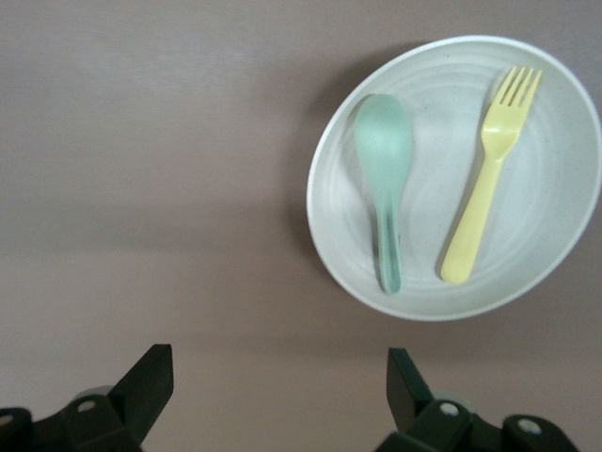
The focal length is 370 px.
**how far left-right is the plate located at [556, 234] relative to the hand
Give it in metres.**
0.20 m right, roughly.

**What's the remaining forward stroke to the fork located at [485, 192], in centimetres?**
11 cm ahead.

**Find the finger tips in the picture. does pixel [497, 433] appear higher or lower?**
In the picture, pixel [497, 433] appears lower than the finger tips.

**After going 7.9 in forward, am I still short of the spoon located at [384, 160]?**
No

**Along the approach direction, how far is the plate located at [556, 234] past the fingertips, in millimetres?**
It's 116 mm.

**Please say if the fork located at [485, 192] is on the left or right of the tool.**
Right for the fork located at [485, 192].

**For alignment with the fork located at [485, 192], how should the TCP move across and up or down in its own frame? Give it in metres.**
The sideways and vertical offset from the gripper's axis to the fork located at [485, 192] is 0.14 m right and 0.08 m up.

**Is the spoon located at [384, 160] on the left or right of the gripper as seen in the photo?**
It's right for the spoon located at [384, 160].

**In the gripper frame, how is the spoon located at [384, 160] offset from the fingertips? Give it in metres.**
It's 0.06 m right, 0.10 m up and 0.09 m forward in the gripper's frame.

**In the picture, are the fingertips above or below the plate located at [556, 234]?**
The fingertips appear below the plate located at [556, 234] in the picture.

